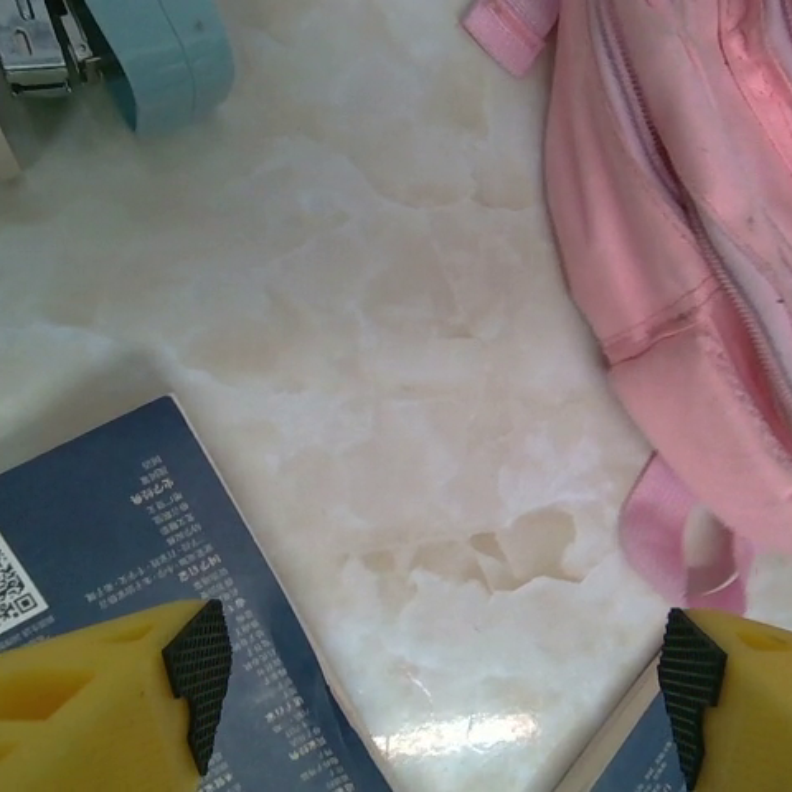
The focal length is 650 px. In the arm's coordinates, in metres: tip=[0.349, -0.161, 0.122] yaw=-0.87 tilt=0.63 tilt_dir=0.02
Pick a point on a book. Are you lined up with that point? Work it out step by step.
Book: pixel (116, 523)
Where the gripper would land if lowered straight down: (296, 523)
Gap right in the image: about -0.047 m
Gap up in the image: about 0.005 m
Image right, in the arm's axes = (cos(yaw), sin(yaw)) = (cos(-0.87), sin(-0.87)) = (0.645, -0.764)
Image up, in the arm's axes = (-sin(yaw), cos(yaw)) = (0.764, 0.645)
Move = gap right * image right + gap up * image up = -0.047 * (0.645, -0.764) + 0.005 * (0.764, 0.645) = (-0.026, 0.039) m
New position = tip + move = (0.349, -0.161) + (-0.026, 0.039) = (0.323, -0.122) m
Distance to move = sqrt((-0.026)^2 + 0.039^2) = 0.047 m
Lined up (within 0.02 m)? 0.047 >= 0.02, so no
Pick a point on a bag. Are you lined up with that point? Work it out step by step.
Bag: pixel (692, 160)
Where the gripper would land if lowered straight down: (296, 523)
Gap right in the image: about 0.088 m
Gap up in the image: about 0.098 m
Image right, in the arm's axes = (cos(yaw), sin(yaw)) = (cos(-0.87), sin(-0.87)) = (0.645, -0.764)
Image up, in the arm's axes = (-sin(yaw), cos(yaw)) = (0.764, 0.645)
Move = gap right * image right + gap up * image up = 0.088 * (0.645, -0.764) + 0.098 * (0.764, 0.645) = (0.132, -0.004) m
New position = tip + move = (0.349, -0.161) + (0.132, -0.004) = (0.481, -0.165) m
Distance to move = sqrt(0.132^2 + (-0.004)^2) = 0.132 m
Lined up (within 0.02 m)? 0.132 >= 0.02, so no
